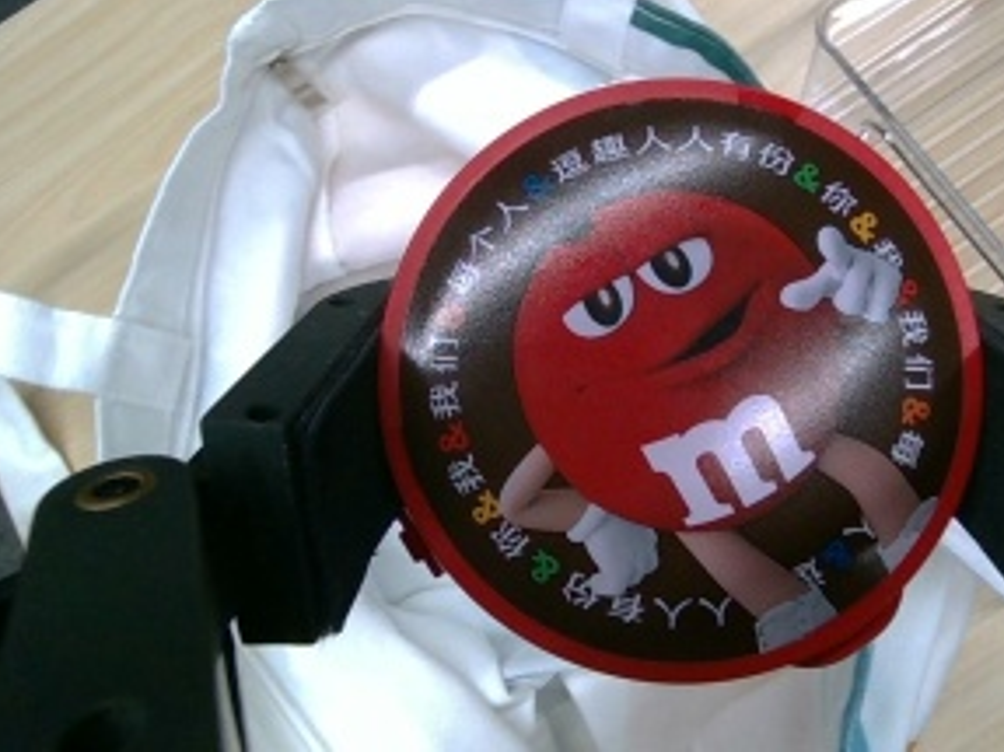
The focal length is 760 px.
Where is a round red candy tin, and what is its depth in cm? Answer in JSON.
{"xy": [680, 358], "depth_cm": 8.0}
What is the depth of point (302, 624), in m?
0.071
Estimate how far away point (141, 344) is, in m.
0.237
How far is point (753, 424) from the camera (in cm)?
7.9
